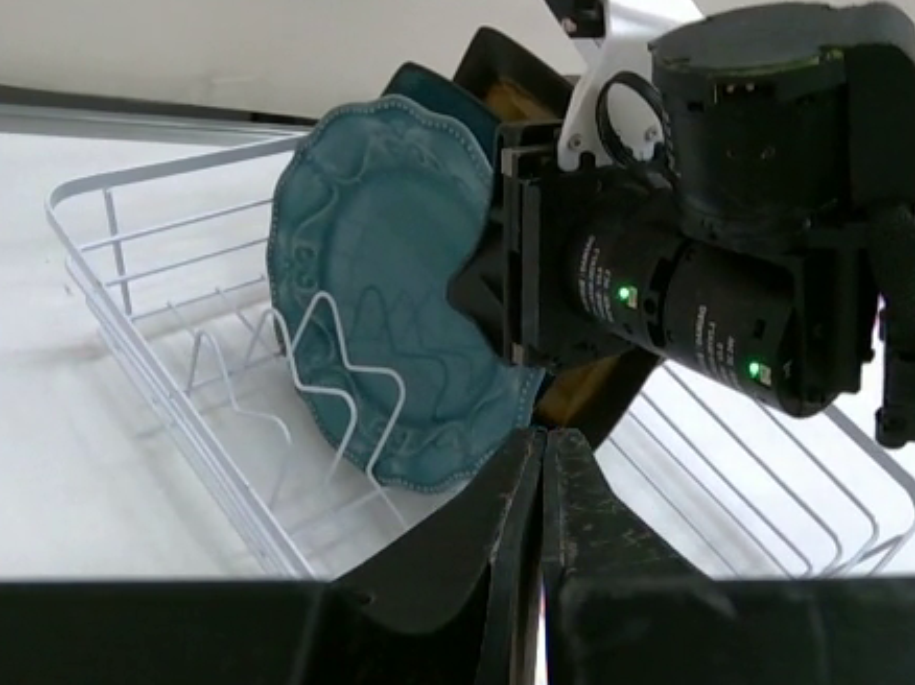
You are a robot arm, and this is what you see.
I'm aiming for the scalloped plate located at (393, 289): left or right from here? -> Left.
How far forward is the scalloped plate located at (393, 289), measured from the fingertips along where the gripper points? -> 0.228 m.
